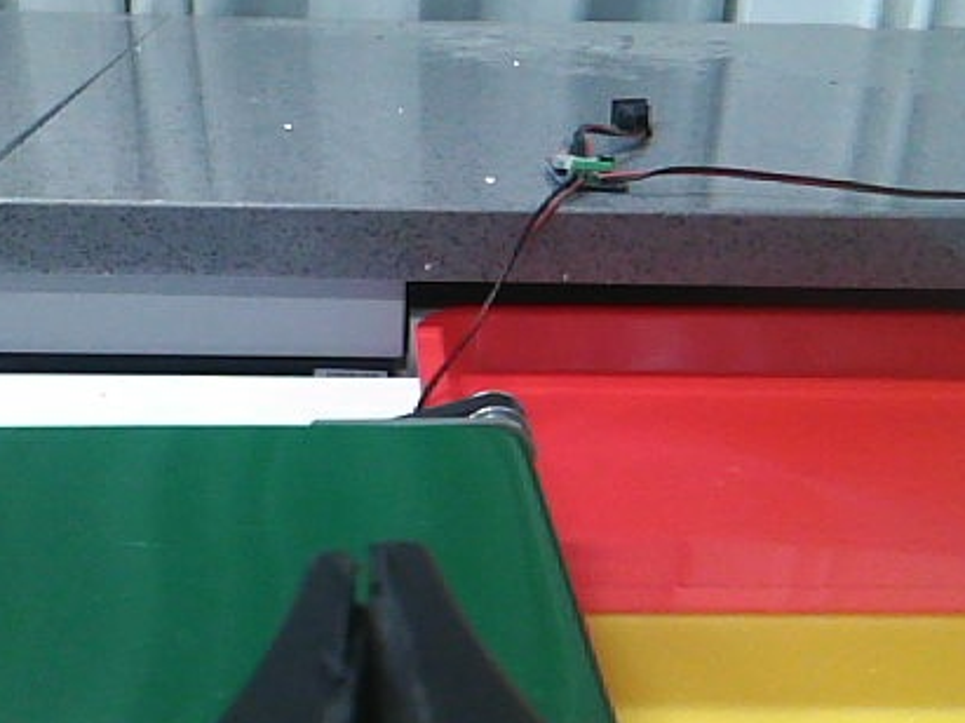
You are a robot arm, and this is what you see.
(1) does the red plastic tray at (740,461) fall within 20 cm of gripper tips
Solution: No
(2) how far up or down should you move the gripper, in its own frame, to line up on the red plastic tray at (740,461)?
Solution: Down: 17.0 cm
